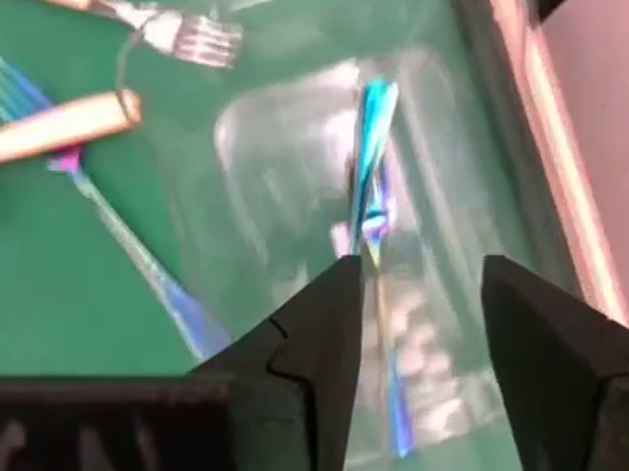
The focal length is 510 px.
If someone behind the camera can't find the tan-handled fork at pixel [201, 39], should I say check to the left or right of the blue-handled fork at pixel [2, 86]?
Right
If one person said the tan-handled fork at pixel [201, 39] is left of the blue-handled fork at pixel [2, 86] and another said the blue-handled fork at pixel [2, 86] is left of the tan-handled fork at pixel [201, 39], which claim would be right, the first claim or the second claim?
The second claim
